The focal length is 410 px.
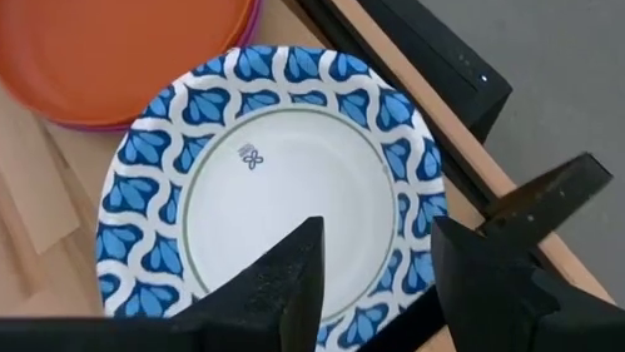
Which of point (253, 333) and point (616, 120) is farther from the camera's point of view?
point (616, 120)

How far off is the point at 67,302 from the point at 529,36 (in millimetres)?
1322

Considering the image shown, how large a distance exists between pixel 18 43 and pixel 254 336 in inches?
13.24

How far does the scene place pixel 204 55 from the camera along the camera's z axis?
27.6 centimetres

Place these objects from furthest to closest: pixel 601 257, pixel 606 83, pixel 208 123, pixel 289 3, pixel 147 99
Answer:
pixel 606 83
pixel 601 257
pixel 289 3
pixel 147 99
pixel 208 123

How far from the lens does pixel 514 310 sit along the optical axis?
62mm

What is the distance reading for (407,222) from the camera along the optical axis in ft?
0.699

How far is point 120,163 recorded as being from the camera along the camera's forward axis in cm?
22.9

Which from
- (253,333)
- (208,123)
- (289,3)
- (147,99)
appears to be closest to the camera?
(253,333)

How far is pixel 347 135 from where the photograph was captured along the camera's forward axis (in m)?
0.244

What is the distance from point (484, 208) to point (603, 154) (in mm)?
1081

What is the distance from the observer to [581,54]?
1148mm

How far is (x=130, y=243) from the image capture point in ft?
0.740

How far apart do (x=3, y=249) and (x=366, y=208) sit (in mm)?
306

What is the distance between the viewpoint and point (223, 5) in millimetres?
277

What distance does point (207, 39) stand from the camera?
279mm

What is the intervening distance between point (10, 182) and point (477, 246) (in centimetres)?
40.4

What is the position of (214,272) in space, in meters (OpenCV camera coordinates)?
(-0.056, 0.055, 0.241)

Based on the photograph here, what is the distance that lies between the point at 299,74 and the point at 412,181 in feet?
0.287

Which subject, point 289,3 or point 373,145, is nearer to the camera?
point 373,145

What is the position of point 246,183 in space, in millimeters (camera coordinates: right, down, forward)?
(-42, 5, 267)

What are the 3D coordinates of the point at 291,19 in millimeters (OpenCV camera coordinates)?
(-16, -124, 321)

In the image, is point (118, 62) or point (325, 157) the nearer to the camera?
point (325, 157)
